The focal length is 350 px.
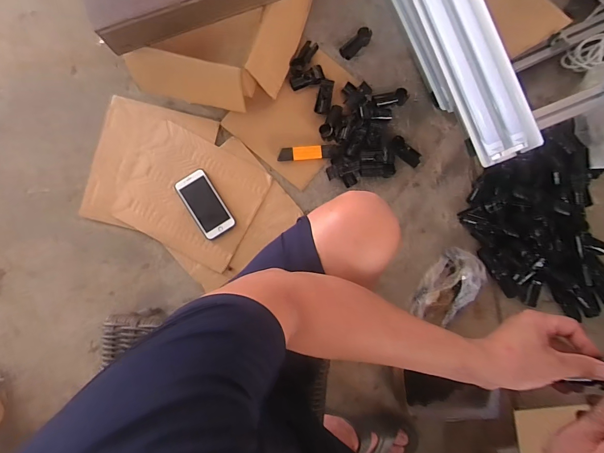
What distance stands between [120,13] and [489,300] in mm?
1002

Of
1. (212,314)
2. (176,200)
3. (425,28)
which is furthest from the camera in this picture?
(176,200)

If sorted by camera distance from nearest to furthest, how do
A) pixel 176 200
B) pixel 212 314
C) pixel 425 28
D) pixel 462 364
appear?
pixel 212 314 → pixel 462 364 → pixel 425 28 → pixel 176 200

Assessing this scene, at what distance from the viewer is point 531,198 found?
82.5cm

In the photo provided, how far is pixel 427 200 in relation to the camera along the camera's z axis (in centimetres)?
86.8

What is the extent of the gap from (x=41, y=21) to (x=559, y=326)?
3.946 feet

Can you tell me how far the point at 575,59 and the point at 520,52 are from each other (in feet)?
0.52

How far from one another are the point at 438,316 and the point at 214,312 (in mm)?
735

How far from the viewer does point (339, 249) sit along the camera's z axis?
0.41 m

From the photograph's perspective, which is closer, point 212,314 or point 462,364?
point 212,314

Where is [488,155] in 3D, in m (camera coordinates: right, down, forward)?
(0.356, -0.136, 0.675)

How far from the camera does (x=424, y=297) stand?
84.9 centimetres

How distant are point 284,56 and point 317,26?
0.469ft

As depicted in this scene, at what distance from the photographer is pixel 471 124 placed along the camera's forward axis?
0.68 m

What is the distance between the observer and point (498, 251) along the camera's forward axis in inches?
33.02

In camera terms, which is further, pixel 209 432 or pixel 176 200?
pixel 176 200

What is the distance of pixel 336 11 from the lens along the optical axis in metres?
0.87

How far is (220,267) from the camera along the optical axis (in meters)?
0.84

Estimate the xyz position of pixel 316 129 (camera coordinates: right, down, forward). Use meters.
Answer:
(0.034, -0.228, 0.835)

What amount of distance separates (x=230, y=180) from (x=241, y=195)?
4.3 centimetres

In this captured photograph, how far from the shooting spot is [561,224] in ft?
2.78

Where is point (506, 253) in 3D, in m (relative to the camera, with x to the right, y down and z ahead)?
(0.485, 0.065, 0.840)

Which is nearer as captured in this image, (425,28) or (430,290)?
(425,28)
